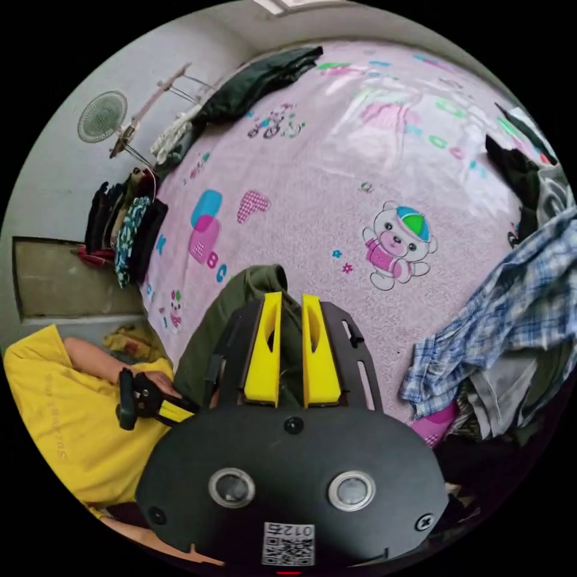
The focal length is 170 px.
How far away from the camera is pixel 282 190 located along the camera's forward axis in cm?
31.4

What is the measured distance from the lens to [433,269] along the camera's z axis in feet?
0.66

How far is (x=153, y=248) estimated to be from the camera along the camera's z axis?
591 millimetres

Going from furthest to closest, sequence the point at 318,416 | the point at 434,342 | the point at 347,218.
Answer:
the point at 347,218 → the point at 434,342 → the point at 318,416

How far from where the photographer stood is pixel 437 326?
0.644 ft

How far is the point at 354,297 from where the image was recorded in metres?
0.25

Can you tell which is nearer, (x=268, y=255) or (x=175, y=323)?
(x=268, y=255)

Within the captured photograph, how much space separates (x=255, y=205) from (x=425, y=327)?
405 mm

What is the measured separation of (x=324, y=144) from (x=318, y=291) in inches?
12.61

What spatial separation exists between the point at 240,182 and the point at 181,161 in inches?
23.15

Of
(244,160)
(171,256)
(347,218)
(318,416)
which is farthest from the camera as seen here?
(171,256)

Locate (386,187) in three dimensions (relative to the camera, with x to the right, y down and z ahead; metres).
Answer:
(0.166, -0.185, 0.229)

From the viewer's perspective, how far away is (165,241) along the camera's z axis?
0.54m

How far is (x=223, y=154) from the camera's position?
16.43 inches

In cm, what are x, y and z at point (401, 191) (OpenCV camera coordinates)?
(18.9, -17.5, 21.8)

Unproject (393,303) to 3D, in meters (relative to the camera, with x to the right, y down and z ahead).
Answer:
(0.158, 0.014, 0.228)

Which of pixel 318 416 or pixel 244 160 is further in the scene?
pixel 244 160

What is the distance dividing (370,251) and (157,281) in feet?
2.40

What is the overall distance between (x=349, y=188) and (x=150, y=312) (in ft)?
2.66

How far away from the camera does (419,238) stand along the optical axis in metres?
0.21

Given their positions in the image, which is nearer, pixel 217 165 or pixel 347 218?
pixel 347 218

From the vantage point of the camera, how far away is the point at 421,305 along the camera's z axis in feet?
0.69

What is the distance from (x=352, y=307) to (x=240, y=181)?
40.5 cm
